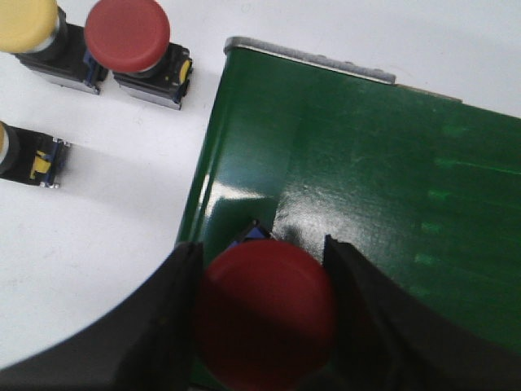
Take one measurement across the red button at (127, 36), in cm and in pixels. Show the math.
Physical span ≈ 3.7 cm
Endpoints: (85, 36), (169, 36)
Span in the image = 169 − 85 = 84 px
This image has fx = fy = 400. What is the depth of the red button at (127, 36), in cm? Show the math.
Depth = focal length × physical span / span in the image = 400 × 3.7 / 84 = 17.6 cm
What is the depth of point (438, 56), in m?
0.260
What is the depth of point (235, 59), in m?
0.186
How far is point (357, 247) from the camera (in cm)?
17.9
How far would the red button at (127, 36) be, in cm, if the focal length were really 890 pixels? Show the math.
Depth = focal length × physical span / span in the image = 890 × 3.7 / 84 = 39.2 cm
